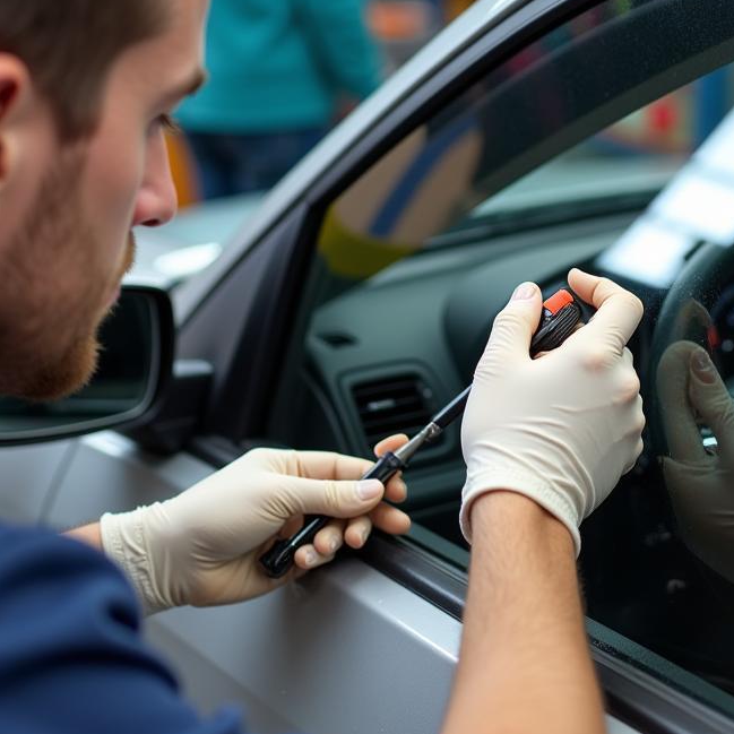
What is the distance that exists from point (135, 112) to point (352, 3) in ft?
8.95

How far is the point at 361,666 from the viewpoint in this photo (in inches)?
46.5

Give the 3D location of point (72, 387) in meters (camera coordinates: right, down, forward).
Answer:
(-0.24, 0.02, 1.08)

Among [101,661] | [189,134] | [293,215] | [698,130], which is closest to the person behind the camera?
[101,661]

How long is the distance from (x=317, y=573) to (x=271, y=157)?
8.80 feet

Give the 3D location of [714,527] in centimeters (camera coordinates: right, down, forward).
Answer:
(29, 14, 110)

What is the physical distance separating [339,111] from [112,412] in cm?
403

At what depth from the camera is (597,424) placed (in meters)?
1.09

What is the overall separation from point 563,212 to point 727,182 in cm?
69

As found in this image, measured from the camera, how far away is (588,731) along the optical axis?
2.94 ft

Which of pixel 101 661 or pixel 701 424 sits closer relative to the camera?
pixel 101 661

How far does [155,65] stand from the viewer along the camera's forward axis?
0.97 m

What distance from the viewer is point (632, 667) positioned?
103 centimetres

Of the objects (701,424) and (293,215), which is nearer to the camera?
(701,424)

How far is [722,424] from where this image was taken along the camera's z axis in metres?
1.14

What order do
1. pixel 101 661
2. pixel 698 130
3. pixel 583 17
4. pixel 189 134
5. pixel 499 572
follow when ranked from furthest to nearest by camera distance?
pixel 189 134
pixel 698 130
pixel 583 17
pixel 499 572
pixel 101 661

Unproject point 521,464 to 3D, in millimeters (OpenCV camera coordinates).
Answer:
(128, 80, 1076)

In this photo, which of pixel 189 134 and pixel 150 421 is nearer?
pixel 150 421

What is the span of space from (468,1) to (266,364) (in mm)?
5257

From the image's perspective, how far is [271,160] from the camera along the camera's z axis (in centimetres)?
383

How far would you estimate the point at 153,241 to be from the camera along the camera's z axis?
2.39 meters

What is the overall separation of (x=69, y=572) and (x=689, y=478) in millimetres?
568

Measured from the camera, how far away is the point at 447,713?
0.94 meters
